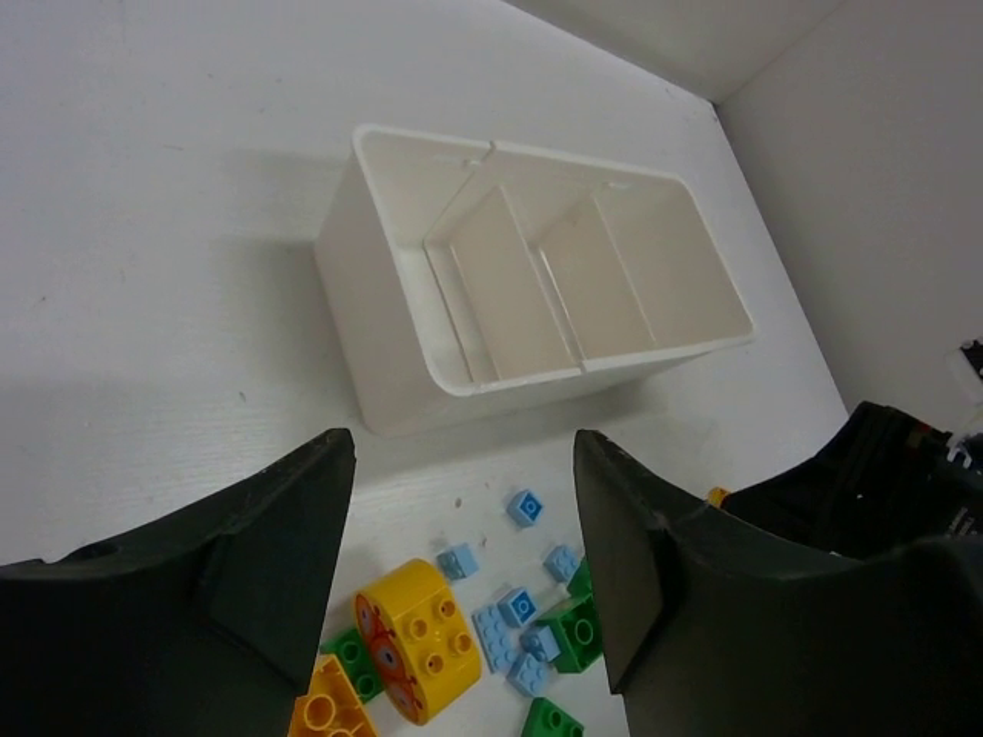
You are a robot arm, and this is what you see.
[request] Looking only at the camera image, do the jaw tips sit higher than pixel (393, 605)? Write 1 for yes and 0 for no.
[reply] 1
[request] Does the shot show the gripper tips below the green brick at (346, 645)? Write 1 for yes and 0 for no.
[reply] 0
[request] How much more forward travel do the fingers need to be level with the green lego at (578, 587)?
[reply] 5 centimeters
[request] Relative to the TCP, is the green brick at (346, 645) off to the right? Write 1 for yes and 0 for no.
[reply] 0
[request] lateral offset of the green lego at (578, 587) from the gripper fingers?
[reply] 6 centimeters right
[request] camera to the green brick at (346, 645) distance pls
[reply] 27 centimeters
